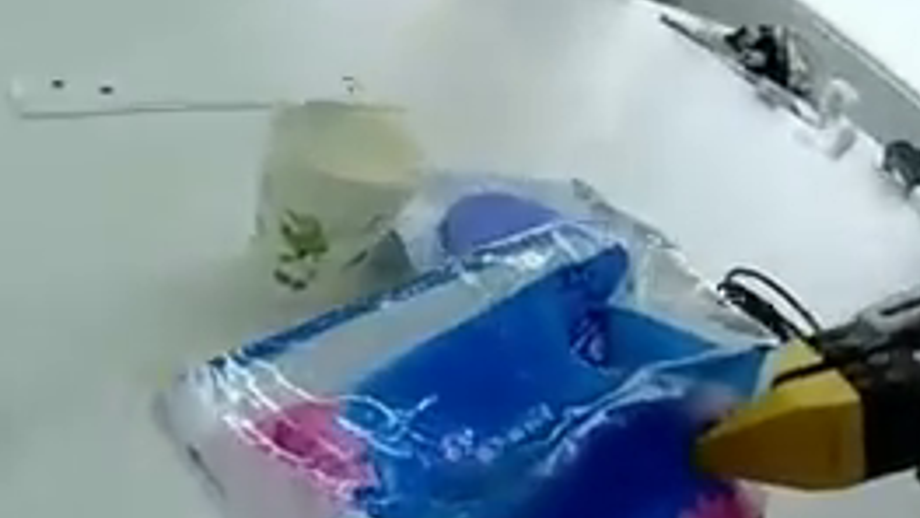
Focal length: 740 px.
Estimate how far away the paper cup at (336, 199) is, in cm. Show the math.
True span ≈ 6.2 cm
Edge pixels: (259, 192), (402, 205)
Apparent span = √((402 − 259)² + (205 − 192)²) = 144 px
Distance = focal length × true span ÷ apparent span = 740 × 6.2 ÷ 144 = 31.9 cm
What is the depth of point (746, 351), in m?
0.179
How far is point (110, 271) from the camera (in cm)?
32.8
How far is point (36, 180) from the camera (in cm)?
35.4
